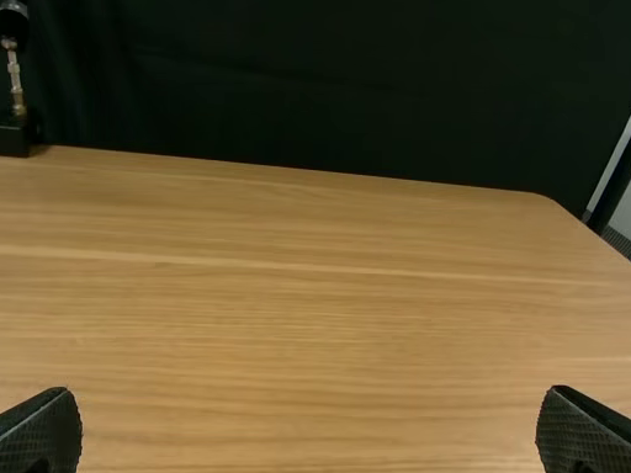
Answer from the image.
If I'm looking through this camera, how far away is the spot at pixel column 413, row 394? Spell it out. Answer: Thirty-one centimetres.
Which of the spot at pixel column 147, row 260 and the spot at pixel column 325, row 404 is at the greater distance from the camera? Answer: The spot at pixel column 147, row 260.
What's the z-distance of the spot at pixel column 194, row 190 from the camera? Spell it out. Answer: Fifty-two centimetres.
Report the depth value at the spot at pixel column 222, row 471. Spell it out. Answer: Twenty-five centimetres.
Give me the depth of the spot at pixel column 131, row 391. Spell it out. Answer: Twenty-eight centimetres.
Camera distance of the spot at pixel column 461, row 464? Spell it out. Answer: Twenty-seven centimetres.
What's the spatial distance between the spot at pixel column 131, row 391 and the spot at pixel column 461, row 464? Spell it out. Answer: Twenty centimetres.
